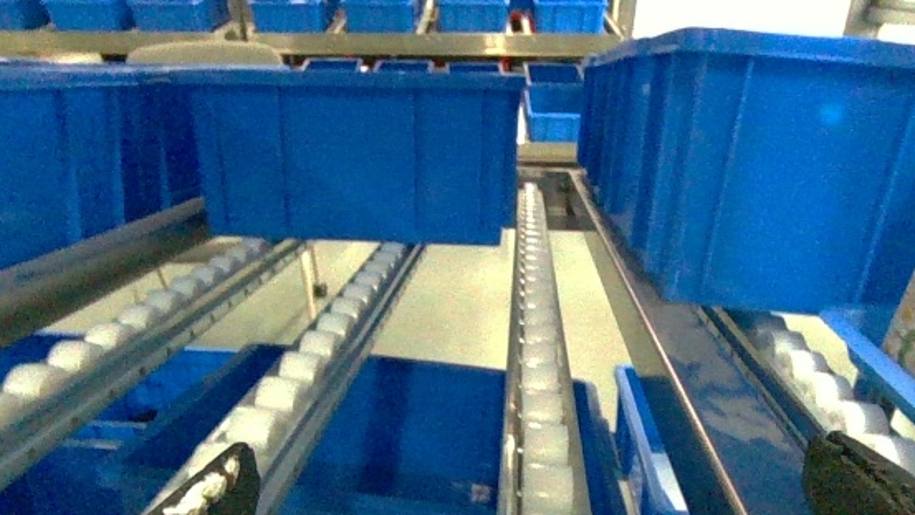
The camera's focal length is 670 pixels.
> To bring the conveyor to the bigger blue bin located at [780, 168], should the robot move it toward the left or the right side of the image?
right
> On the screen, to get to the conveyor, which vertical direction does the bigger blue bin located at [780, 168] need to take?
down
> i'm wondering: would 48cm forward take the fingertips past the conveyor? (Y/N)
Y
